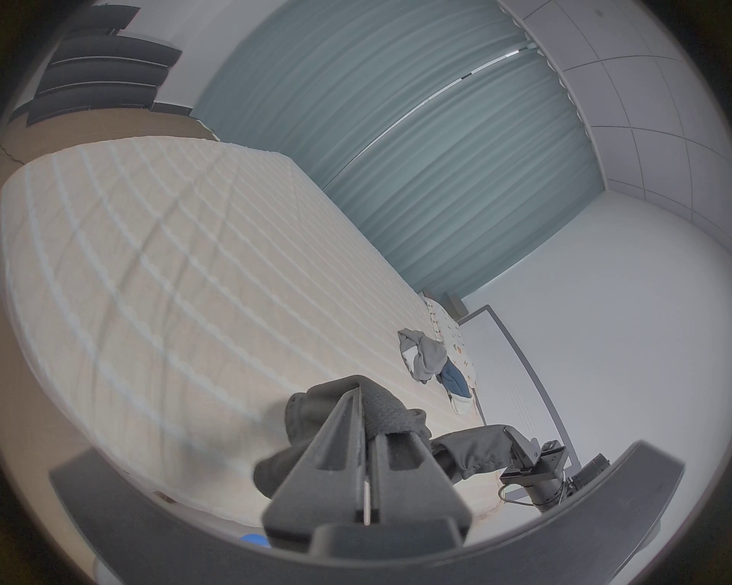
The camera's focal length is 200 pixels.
**How far is the spot at pixel column 223, row 436 from where the picture was taken? Answer in metres. Round it. Digits only.**
0.18

**The spot at pixel column 325, row 362 is how far from the camera? Answer in metres. Round it. Digits only.**
0.41

**Does the camera see the spot at pixel column 456, row 215 at a greater distance than the spot at pixel column 259, row 442? Answer yes or no.**
Yes

**The spot at pixel column 289, row 288 further away than the spot at pixel column 462, row 460? Answer yes or no.**
Yes

**Give the depth of the spot at pixel column 517, row 283 relative to the camera. Answer in metres. Round it. Digits only.**
1.55

**How far is the spot at pixel column 517, row 283 away from the spot at pixel column 325, row 362? Answer in metres. Round it. Digits only.**
1.91

**How far would I have to move to get from the spot at pixel column 462, row 460 to the spot at pixel column 259, row 442 in a straight line? Answer in metres. Round it. Digits only.**
0.27

